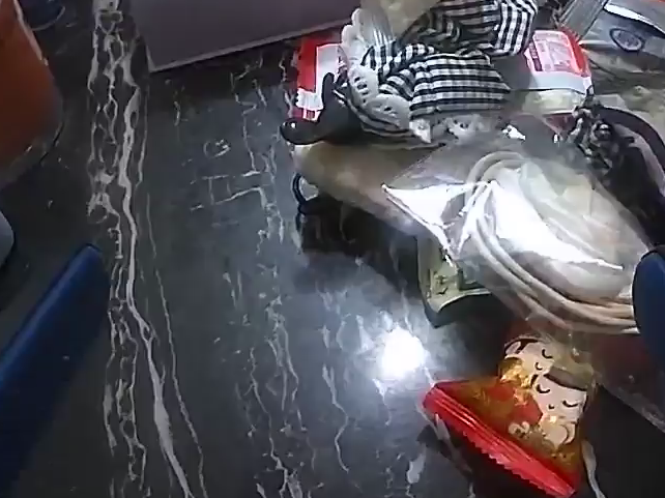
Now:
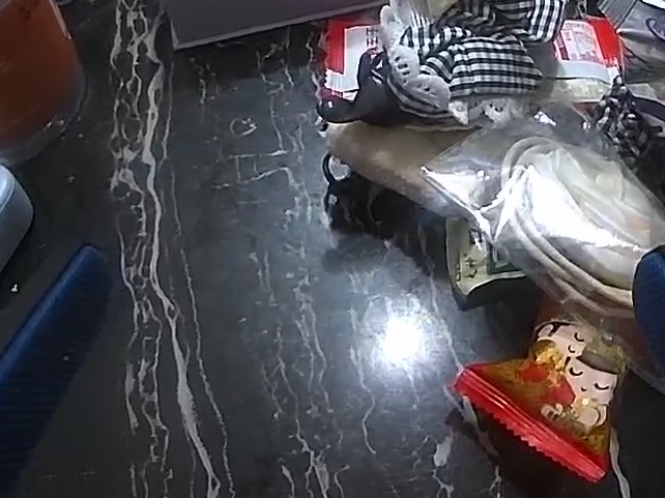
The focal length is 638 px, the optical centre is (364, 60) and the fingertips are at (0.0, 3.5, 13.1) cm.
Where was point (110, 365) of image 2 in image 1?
[89, 386]
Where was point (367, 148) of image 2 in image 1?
[332, 168]
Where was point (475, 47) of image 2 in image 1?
[438, 63]
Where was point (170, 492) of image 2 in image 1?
out of view
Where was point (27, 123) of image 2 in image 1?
[6, 149]
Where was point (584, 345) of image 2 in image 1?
[551, 362]
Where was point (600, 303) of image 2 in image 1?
[567, 319]
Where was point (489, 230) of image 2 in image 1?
[451, 247]
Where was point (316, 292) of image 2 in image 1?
[288, 312]
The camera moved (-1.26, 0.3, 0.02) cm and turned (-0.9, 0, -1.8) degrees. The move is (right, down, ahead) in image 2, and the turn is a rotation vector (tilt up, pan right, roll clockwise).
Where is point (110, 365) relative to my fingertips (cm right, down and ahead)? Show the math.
Same point in image 1: (89, 386)
Lens distortion: too large to triangulate
Depth by eye ~ 19.4 cm
Right of the camera ~ -9.0 cm
Down from the camera ~ 10.8 cm
Offset = (right, down, depth) - fingertips = (-9.0, 10.8, 19.4) - (0.0, 3.5, 13.1) = (-9.0, 7.3, 6.3) cm
Would closing now pinch that exact spot? no
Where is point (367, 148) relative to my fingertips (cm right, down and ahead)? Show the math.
Same point in image 1: (332, 168)
Lens distortion: small
Corrected for the turn = (332, 168) rotated by (0.9, 0, 1.8) degrees = (329, 157)
Parallax in x = 329 - 367 = -38 px
Pixels from centre = 329 - 364 = -35 px
Depth = (focal length * move right - pixels from centre * move ahead) / parallax = (638 * (-1.26) - (-35) * 0.02) / (-38) = (-803.88 - (-0.7)) / (-38) = -803.18 / (-38) = 21.1 cm
Right of the camera = (x - centre x) * depth / focal length = (367 - 364) * 21.1 / 638 = 0.1 cm
Down from the camera = (y - centre y) * depth / focal length = (148 - 60) * 21.1 / 638 = 2.9 cm
Offset = (right, down, depth) - fingertips = (0.1, 2.9, 21.1) - (0.0, 3.5, 13.1) = (0.1, -0.6, 8.0) cm
Would closing now pinch that exact spot? no
